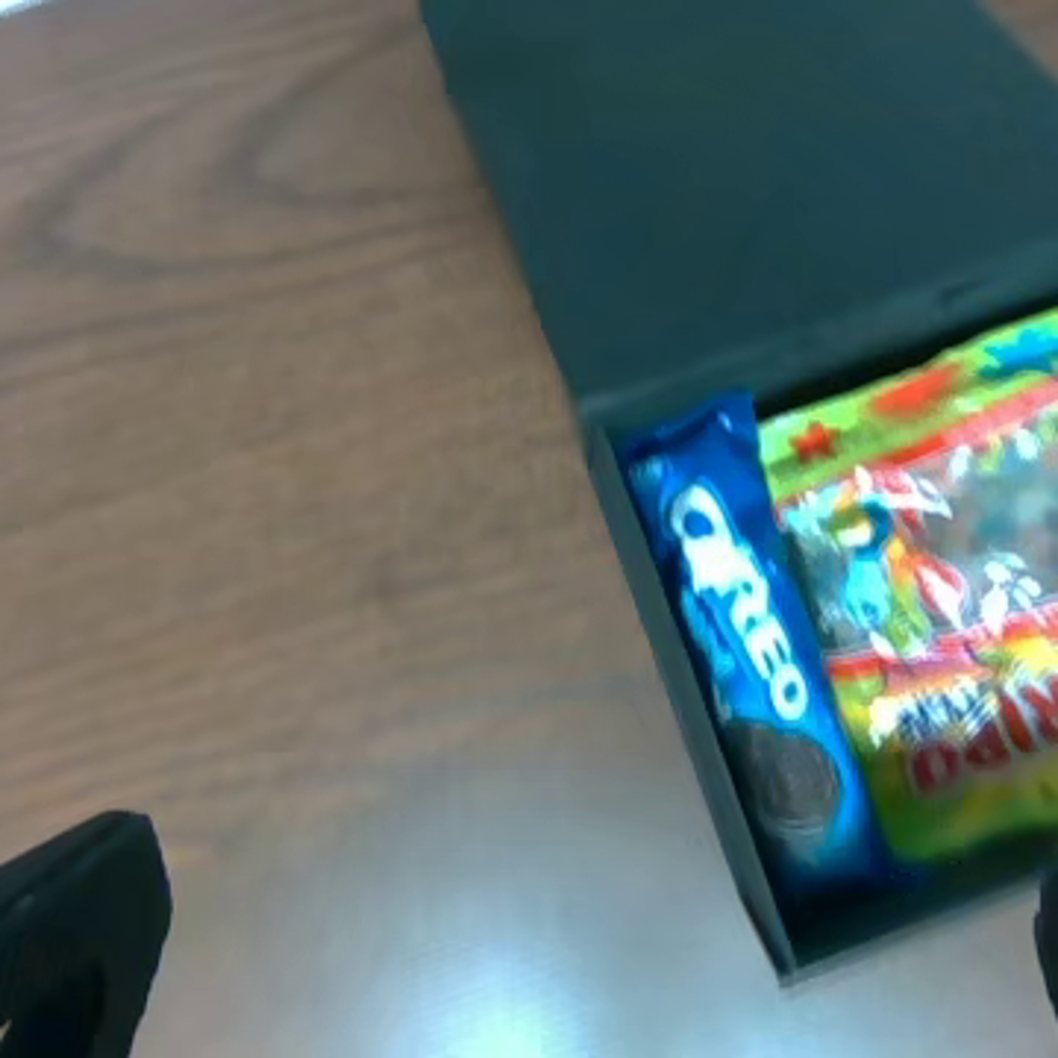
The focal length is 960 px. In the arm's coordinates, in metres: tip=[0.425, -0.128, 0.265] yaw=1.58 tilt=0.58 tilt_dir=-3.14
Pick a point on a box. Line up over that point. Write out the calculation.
Box: at (806, 180)
Going straight down, the gripper lands at: (588, 704)
Offset right in the image ≈ 0.074 m
Offset up in the image ≈ 0.179 m
Image right, in the arm's axes = (cos(yaw), sin(yaw)) = (cos(1.58), sin(1.58)) = (-0.009, 1.000)
Image up, in the arm's axes = (-sin(yaw), cos(yaw)) = (-1.000, -0.009)
Move = offset right × image right + offset up × image up = 0.074 × (-0.009, 1.000) + 0.179 × (-1.000, -0.009) = (-0.180, 0.072) m
Goal = tip + move = (0.425, -0.128) + (-0.180, 0.072) = (0.245, -0.056) m
Distance to move = √((-0.180)² + 0.072²) = 0.194 m
Lined up to begin with (within 0.02 m)? 0.194 ≥ 0.02, so no
